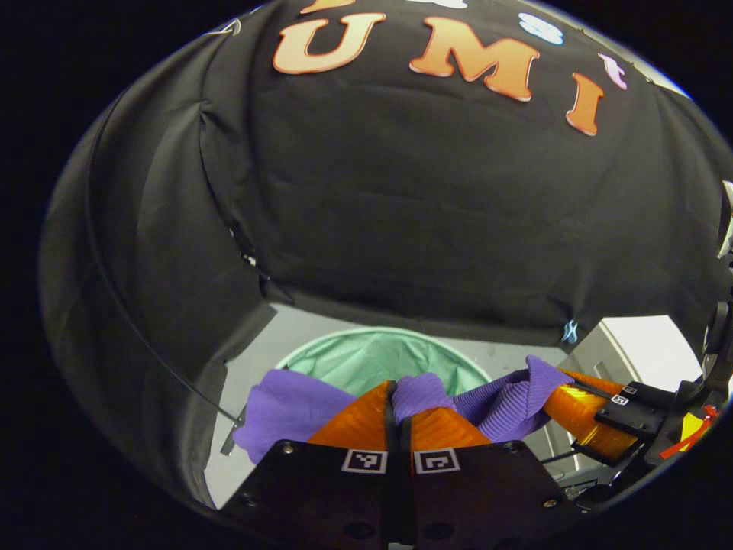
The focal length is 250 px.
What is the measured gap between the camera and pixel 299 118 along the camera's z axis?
1.701 ft

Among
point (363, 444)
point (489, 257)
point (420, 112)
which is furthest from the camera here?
point (489, 257)

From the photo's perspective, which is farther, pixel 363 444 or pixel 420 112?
pixel 420 112

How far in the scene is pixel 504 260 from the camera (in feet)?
2.308

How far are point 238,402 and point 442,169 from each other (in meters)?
0.978

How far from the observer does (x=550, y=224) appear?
1.958 feet

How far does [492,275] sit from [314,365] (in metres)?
0.650

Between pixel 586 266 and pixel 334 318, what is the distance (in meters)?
1.011

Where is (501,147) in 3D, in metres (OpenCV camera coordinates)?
(0.342, -0.390, 0.493)

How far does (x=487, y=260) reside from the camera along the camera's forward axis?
0.711 metres

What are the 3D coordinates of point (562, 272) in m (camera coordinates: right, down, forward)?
(0.718, -0.014, 0.691)

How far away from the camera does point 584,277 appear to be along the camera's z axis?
2.227 feet

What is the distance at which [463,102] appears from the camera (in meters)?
0.431

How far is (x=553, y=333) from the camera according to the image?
0.857m

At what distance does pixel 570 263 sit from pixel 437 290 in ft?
1.738

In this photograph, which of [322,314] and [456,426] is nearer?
[456,426]

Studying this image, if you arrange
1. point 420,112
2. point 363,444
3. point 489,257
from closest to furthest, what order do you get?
point 363,444
point 420,112
point 489,257

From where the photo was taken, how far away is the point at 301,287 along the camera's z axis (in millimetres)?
896

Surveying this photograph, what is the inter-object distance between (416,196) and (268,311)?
0.722m

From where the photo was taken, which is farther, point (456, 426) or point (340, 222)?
point (340, 222)

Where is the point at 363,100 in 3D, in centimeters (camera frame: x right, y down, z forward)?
(-3.0, -50.0, 46.9)

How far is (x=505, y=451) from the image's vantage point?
5.6cm

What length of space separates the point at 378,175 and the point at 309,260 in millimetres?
392
